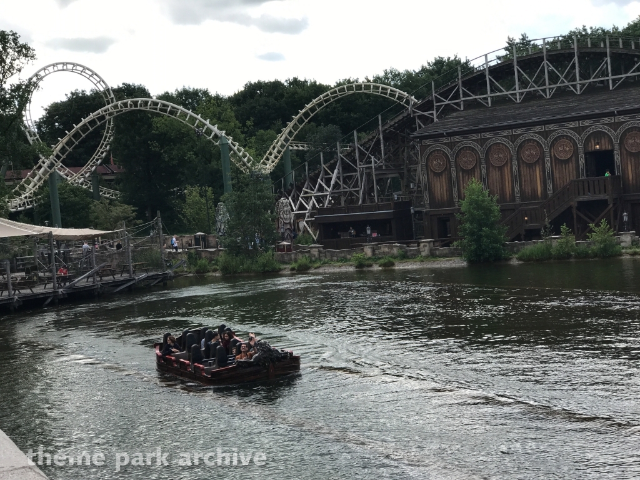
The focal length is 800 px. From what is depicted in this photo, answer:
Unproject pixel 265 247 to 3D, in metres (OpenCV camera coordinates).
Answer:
(-3.74, 0.53, 54.66)

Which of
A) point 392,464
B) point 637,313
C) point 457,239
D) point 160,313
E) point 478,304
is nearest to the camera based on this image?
point 392,464

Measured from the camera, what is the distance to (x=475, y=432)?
15266 mm

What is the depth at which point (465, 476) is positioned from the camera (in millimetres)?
13125

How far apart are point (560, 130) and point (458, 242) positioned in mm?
10295

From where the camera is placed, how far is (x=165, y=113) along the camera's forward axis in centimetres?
6869

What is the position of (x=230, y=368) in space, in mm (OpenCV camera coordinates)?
(-2303, 3298, 20531)

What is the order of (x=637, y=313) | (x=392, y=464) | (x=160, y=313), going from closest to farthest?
(x=392, y=464)
(x=637, y=313)
(x=160, y=313)

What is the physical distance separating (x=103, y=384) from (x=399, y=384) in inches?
328

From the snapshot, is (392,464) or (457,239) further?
(457,239)

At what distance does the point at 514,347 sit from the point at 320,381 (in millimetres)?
5857

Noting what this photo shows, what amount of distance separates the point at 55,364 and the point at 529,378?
594 inches

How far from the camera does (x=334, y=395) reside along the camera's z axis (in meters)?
18.8

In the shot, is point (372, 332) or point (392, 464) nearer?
point (392, 464)

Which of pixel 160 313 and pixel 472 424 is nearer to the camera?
pixel 472 424

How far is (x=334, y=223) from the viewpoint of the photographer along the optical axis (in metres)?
59.0

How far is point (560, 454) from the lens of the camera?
45.1 ft

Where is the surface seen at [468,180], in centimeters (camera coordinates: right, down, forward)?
(998, -397, 5375)

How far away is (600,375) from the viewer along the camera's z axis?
727 inches

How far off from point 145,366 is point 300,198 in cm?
3946

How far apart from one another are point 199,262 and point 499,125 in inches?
899

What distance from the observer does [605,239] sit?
1682 inches

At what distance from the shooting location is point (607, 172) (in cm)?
4897
